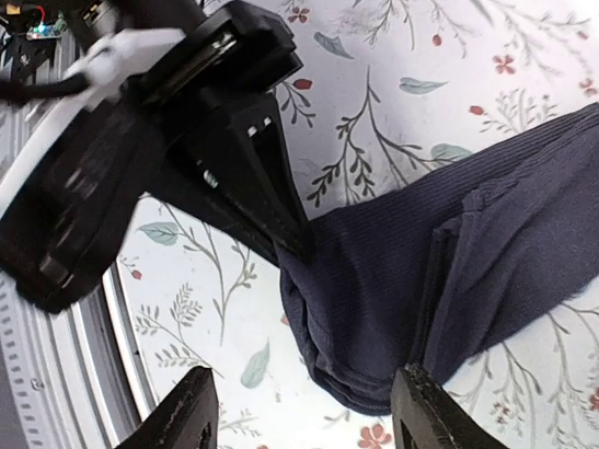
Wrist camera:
Looking at the gripper, is the underwear at (427,273) off to its left or its right?
=> right
